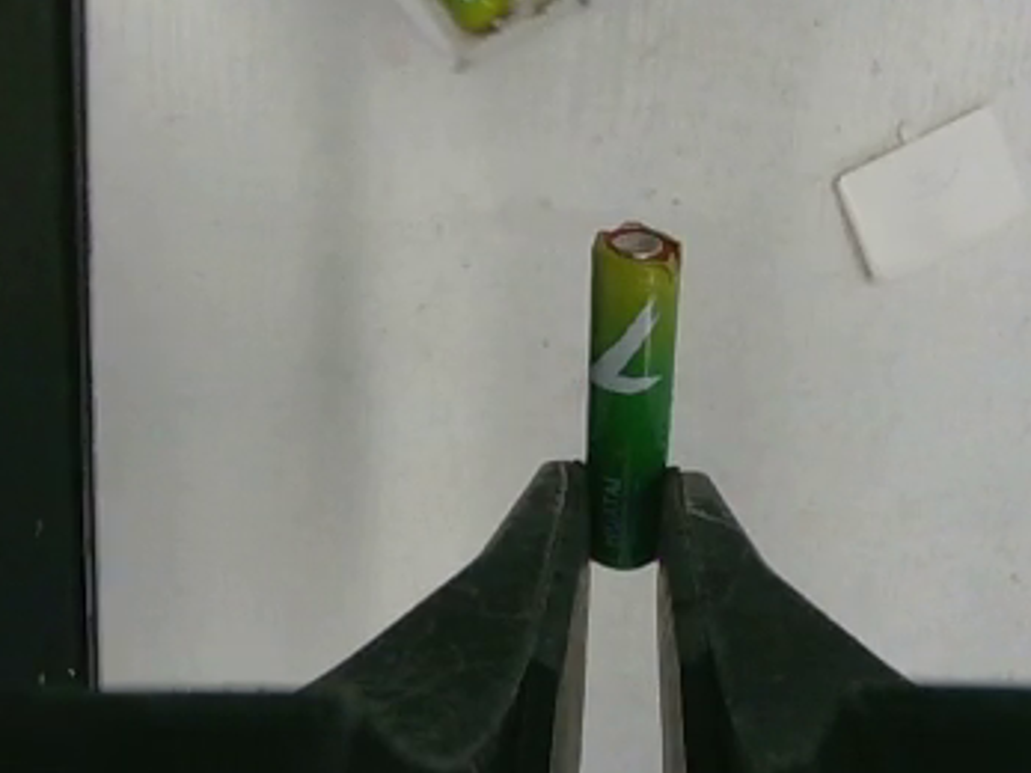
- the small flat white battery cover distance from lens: 31.6 cm
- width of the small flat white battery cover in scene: 3.3 cm
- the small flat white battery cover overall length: 5.0 cm
